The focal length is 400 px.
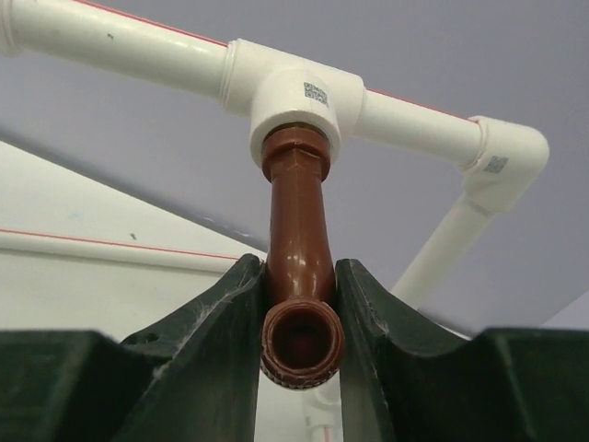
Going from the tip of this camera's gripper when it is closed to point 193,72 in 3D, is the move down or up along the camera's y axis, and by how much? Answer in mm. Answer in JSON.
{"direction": "up", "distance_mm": 80}

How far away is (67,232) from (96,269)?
7.3cm

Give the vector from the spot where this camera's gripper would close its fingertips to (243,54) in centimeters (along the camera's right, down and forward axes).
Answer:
(-2.4, -8.8, 1.9)

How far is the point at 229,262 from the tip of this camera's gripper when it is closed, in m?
0.430

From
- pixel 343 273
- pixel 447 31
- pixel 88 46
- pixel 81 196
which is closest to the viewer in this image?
pixel 343 273

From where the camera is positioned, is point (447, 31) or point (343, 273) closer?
point (343, 273)

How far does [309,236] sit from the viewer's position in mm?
125

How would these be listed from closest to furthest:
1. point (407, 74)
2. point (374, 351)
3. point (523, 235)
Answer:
point (374, 351) → point (407, 74) → point (523, 235)

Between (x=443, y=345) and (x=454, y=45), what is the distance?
0.414m

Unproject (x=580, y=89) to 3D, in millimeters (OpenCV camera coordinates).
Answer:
(296, -136, 395)

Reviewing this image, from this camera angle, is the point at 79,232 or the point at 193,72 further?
the point at 79,232

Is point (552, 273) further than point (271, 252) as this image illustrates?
Yes

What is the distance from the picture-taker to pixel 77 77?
0.538m

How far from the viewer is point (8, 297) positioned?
1.493 feet

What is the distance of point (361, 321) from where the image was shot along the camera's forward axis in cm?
9.3

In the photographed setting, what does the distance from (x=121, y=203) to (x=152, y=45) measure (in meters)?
0.493

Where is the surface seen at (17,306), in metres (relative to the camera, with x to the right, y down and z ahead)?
(-0.310, 0.096, 0.452)

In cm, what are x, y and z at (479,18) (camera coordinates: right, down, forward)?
(18.3, -20.0, 38.2)

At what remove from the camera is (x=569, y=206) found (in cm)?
47.5

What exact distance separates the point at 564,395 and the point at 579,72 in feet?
1.559

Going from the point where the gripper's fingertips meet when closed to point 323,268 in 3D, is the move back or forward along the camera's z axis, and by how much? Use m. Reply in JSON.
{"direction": "back", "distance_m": 0.030}

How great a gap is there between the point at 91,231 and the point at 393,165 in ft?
1.368

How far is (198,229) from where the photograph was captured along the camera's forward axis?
2.017ft

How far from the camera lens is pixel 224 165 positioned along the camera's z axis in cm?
56.4

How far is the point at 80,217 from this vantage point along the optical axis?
0.563 m

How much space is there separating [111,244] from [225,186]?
171mm

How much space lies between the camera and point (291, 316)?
0.107 metres
